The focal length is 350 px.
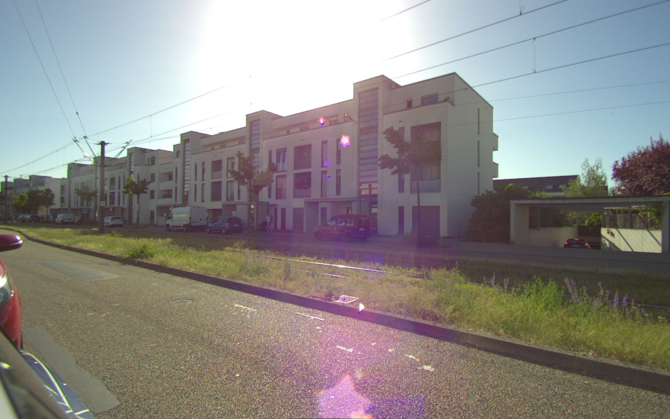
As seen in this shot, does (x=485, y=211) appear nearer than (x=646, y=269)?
No

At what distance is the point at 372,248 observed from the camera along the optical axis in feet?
57.2

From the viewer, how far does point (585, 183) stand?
50.1m

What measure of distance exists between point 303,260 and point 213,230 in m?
21.2

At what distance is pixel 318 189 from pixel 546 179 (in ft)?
176

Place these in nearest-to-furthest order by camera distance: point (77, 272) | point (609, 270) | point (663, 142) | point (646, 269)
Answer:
point (77, 272) < point (609, 270) < point (646, 269) < point (663, 142)

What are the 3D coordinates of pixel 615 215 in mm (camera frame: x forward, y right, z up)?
(25614, 20971, -528)

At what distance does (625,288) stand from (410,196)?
20.0 m

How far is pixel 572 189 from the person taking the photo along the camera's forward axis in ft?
164

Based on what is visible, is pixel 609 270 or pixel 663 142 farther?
pixel 663 142

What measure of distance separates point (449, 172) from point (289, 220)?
16976mm

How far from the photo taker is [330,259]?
12.5 m

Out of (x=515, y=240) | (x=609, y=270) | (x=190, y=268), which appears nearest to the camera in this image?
(x=190, y=268)

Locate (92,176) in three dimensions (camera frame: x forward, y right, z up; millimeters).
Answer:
(72238, -49171, 6330)

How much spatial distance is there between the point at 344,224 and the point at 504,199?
11.2m

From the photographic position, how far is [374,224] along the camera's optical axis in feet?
105

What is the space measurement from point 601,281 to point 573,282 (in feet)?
2.22

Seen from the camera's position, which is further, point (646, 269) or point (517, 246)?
point (517, 246)

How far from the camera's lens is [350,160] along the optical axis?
3124 cm

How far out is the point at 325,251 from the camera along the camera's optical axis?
1516 centimetres

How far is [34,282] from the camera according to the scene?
25.3 feet

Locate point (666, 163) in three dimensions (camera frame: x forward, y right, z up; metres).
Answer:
(20.91, 20.21, 2.62)

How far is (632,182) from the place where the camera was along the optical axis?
85.2 feet
